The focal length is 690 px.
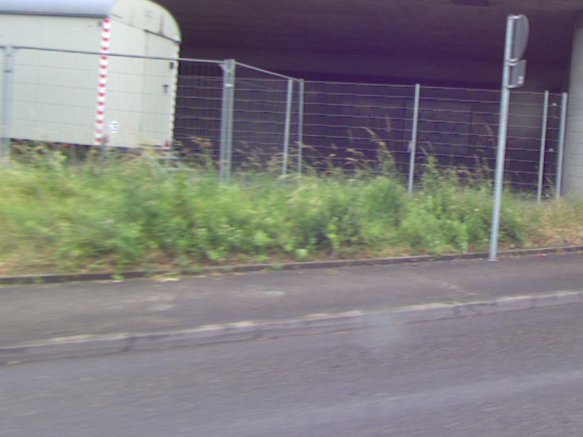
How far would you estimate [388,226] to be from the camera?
362 inches

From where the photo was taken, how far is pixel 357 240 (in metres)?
8.71

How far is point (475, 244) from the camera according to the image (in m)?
9.22

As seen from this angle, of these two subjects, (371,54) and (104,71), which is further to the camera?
(371,54)

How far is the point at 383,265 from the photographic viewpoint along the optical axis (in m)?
8.30

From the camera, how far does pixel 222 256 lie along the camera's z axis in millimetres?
7946

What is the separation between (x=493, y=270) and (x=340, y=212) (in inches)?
78.4

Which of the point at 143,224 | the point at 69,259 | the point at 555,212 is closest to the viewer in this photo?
the point at 69,259

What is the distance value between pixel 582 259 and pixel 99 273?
5993 mm

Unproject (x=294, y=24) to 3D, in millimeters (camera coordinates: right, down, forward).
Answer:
(125, -6049, 22090)

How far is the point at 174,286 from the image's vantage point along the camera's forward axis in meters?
7.09

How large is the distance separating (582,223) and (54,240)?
7641 millimetres

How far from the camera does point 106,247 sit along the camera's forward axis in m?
7.66

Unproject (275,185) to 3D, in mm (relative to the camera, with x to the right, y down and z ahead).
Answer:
(-191, -426, 9265)

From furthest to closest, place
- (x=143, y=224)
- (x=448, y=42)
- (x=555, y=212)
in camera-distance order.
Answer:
1. (x=448, y=42)
2. (x=555, y=212)
3. (x=143, y=224)

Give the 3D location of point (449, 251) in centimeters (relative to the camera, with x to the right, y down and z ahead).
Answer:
(210, 42, 894)

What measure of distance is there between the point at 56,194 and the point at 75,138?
1.62 m

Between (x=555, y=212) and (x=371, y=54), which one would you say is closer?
(x=555, y=212)

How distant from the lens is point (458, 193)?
9.91 m

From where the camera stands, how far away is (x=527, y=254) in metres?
9.33

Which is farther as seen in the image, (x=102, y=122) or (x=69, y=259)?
(x=102, y=122)

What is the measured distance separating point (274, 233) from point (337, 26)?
1474 centimetres

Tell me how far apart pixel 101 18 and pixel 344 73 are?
23396 mm
